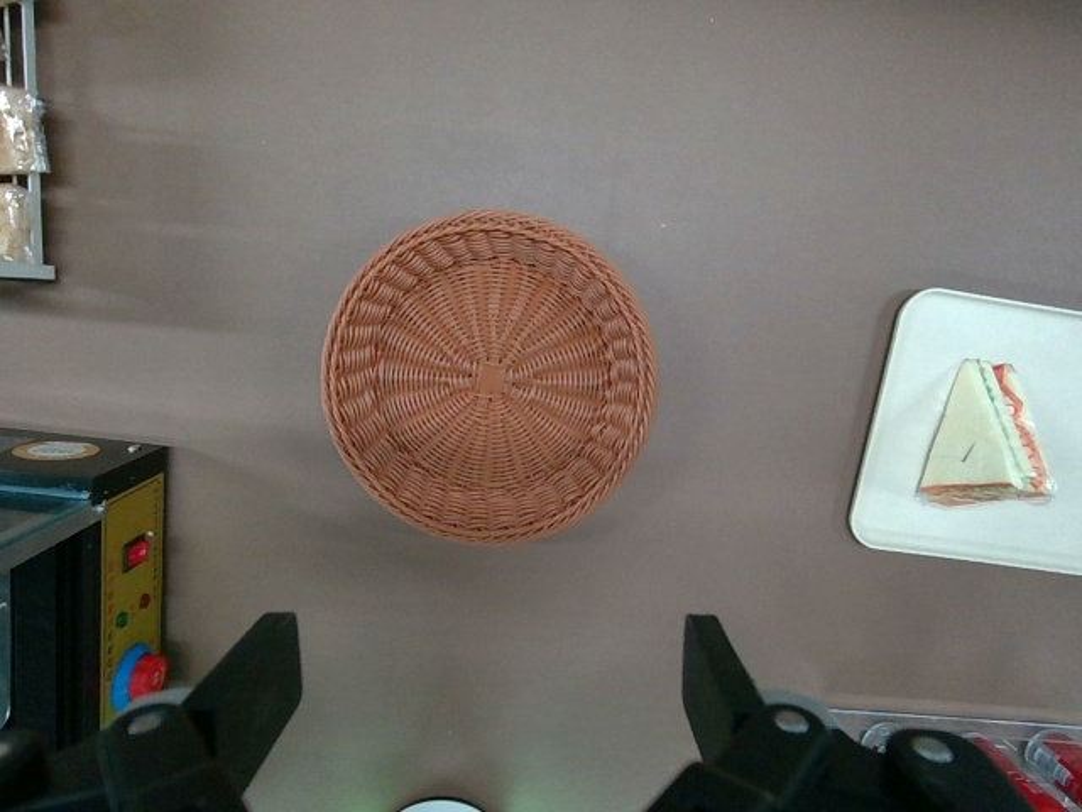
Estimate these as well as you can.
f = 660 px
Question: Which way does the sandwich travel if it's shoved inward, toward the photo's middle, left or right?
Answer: left

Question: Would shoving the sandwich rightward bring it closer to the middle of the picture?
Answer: no

